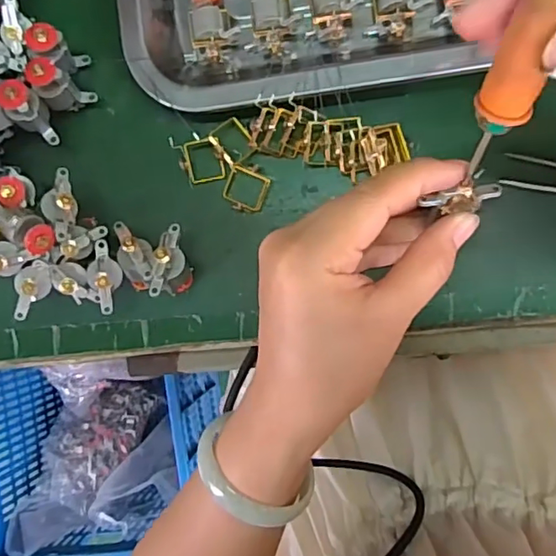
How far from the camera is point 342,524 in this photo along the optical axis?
0.39 meters

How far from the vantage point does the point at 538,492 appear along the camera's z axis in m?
0.35

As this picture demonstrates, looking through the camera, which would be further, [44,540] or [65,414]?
[65,414]

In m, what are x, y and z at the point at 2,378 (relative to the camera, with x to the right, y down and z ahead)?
(-0.467, 0.170, 0.939)

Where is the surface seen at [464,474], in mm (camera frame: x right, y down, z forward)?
(124, 130, 369)

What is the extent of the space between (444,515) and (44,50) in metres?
0.34

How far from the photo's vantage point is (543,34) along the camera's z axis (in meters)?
0.16

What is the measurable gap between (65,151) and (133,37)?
0.224ft

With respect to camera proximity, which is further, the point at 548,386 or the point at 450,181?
the point at 548,386

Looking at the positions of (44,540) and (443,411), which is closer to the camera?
(443,411)

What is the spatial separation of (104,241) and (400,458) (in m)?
0.27

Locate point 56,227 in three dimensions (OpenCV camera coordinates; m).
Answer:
(-0.101, -0.023, 0.253)

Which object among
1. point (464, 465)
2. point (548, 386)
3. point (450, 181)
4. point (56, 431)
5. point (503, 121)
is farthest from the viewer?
point (56, 431)

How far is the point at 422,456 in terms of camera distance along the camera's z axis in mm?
392

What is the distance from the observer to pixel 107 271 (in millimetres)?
263

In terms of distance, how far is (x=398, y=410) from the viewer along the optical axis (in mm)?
437

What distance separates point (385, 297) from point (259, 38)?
0.14 m

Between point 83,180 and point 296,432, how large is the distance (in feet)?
0.56

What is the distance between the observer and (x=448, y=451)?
389mm

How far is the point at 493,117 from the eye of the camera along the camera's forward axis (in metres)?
0.19

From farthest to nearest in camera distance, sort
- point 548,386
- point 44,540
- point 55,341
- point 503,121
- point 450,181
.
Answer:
point 44,540 > point 548,386 > point 55,341 > point 450,181 > point 503,121

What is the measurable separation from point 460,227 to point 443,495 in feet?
0.69

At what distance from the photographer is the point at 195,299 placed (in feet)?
0.92
